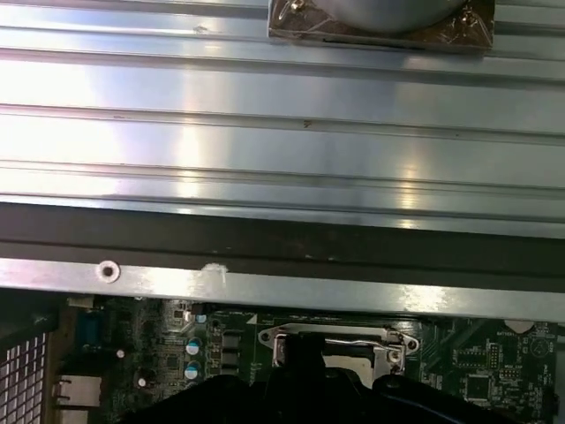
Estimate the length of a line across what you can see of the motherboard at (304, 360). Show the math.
Actual size: about 29.2 cm
Edge pixels: (102, 360), (555, 360)
Apparent size = 555 - 102 = 453 px
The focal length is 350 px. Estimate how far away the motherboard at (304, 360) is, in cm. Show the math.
Depth = focal length * actual size / apparent size = 350 * 29.2 / 453 = 22.6 cm
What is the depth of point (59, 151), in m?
0.248
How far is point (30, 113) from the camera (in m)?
0.247
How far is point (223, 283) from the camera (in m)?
0.076
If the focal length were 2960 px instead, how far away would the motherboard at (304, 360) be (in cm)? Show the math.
Depth = focal length * actual size / apparent size = 2960 * 29.2 / 453 = 190.8 cm
